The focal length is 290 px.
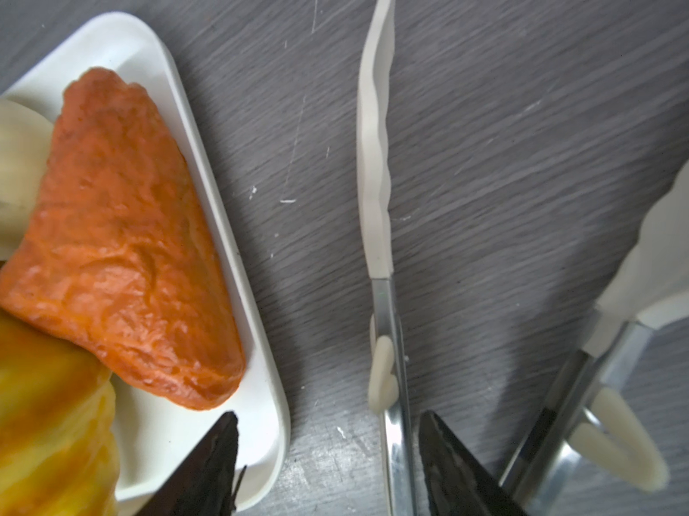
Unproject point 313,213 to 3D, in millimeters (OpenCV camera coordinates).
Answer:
(-14, -18, 127)

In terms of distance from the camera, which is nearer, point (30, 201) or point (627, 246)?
point (627, 246)

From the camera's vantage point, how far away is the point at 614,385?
8.9 centimetres

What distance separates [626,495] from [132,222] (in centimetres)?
19.6

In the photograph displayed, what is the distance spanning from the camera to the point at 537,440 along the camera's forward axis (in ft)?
0.328

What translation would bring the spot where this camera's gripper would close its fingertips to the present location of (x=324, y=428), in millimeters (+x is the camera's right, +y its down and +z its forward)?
(-4, 19, 33)

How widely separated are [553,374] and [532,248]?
0.044 m

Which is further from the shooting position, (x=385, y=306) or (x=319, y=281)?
(x=319, y=281)

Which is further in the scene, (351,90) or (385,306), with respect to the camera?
(351,90)

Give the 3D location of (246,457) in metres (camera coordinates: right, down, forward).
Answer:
(-0.047, 0.088, 0.133)

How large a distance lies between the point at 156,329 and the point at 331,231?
0.075 m

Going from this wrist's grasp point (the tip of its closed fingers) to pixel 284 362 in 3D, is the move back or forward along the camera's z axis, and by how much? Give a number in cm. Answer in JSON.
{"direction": "forward", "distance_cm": 3.7}

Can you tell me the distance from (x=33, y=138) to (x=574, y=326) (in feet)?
0.814

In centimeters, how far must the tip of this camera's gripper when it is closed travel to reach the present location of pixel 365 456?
4.3

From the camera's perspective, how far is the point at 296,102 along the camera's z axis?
128 mm

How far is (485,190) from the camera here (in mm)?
113

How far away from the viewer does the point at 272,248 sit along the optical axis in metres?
0.131

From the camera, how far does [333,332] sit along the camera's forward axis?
0.125 metres

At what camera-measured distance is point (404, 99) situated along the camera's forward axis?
0.388 ft

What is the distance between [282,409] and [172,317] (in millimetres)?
55

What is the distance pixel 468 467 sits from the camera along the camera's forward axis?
0.070m

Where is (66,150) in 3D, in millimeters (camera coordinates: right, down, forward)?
(-100, -36, 99)

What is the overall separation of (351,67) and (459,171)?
61mm

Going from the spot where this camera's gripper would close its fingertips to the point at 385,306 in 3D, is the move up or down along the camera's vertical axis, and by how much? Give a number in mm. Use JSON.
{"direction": "up", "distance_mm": 36}

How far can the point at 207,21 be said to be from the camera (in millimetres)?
136
